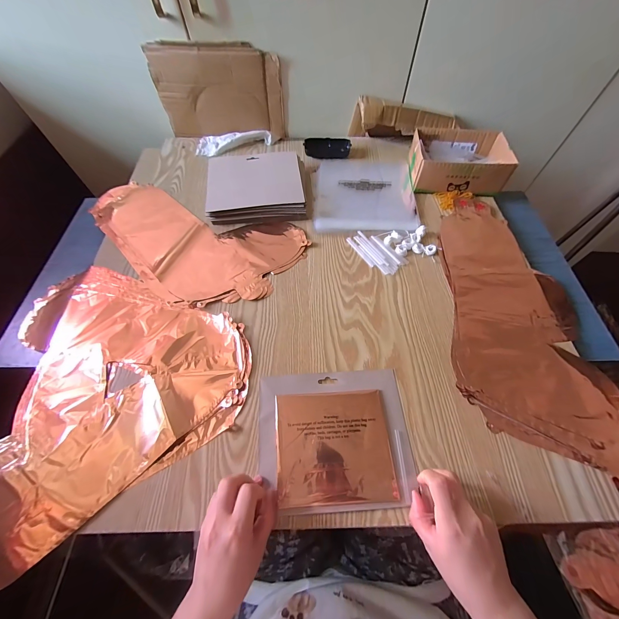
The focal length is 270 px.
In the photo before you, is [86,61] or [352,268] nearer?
[352,268]

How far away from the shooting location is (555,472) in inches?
13.35

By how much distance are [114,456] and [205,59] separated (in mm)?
755

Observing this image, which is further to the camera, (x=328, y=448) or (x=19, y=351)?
(x=19, y=351)

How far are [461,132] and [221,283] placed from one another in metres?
0.619

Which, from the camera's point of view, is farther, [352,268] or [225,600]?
[352,268]

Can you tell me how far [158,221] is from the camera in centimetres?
57.1

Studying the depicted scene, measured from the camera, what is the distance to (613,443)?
352 mm

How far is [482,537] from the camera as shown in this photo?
0.263 meters

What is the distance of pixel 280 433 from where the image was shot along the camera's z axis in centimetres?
35.7

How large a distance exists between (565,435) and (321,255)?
439 millimetres

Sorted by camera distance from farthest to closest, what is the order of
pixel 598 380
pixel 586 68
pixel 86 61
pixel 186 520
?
pixel 86 61 → pixel 586 68 → pixel 598 380 → pixel 186 520

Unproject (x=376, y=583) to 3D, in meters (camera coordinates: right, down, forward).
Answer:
(0.092, 0.376, 0.377)

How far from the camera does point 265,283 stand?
48.6 centimetres

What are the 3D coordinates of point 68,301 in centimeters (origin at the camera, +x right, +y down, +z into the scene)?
(-41.9, -1.4, 47.8)

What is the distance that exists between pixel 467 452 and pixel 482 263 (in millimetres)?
319

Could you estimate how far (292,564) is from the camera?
1.289 feet

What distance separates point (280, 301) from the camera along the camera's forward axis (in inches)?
18.53

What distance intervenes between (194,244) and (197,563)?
479 mm

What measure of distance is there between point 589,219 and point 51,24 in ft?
5.340

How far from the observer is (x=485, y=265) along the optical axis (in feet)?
1.598

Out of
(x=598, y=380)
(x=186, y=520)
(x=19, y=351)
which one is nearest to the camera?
(x=186, y=520)

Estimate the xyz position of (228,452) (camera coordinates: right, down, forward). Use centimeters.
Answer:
(-10.5, 18.5, 35.5)
